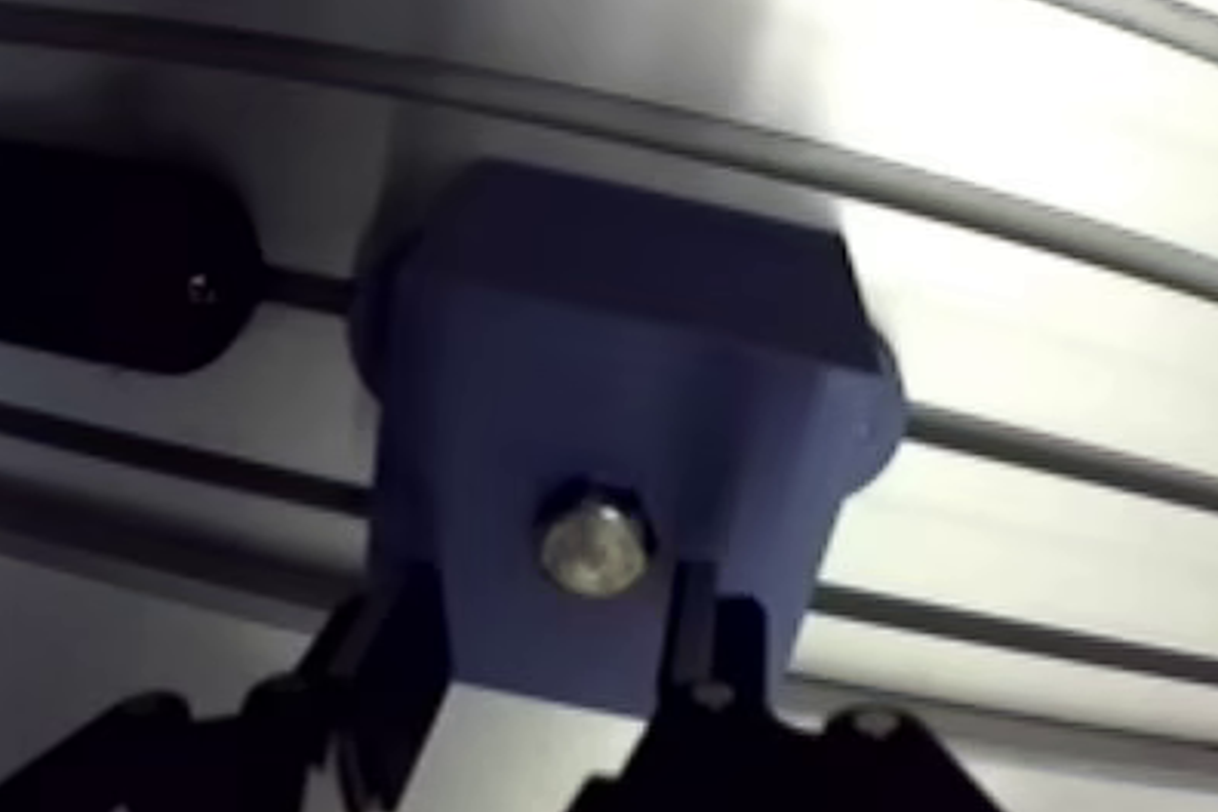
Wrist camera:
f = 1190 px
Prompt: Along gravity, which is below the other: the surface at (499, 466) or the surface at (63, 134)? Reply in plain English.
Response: Of the surface at (499, 466) and the surface at (63, 134), the surface at (63, 134) is lower.

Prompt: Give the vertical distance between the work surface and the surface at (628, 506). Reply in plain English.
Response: Measured up from the work surface, the surface at (628, 506) is at 7.5cm.

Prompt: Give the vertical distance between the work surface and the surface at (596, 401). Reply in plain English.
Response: The surface at (596, 401) is 7.1cm above the work surface.

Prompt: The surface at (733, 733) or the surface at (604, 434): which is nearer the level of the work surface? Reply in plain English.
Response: Of the surface at (733, 733) and the surface at (604, 434), the surface at (604, 434) is lower.

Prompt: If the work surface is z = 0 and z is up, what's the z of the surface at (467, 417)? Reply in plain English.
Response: The surface at (467, 417) is 7.2cm above the work surface.

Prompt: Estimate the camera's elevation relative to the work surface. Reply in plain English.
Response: The camera is 23.2cm above the work surface.

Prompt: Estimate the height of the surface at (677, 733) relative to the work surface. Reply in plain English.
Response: Relative to the work surface, the height of the surface at (677, 733) is 13.5cm.

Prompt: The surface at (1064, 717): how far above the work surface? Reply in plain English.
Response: Measured up from the work surface, the surface at (1064, 717) is at 0.0cm.

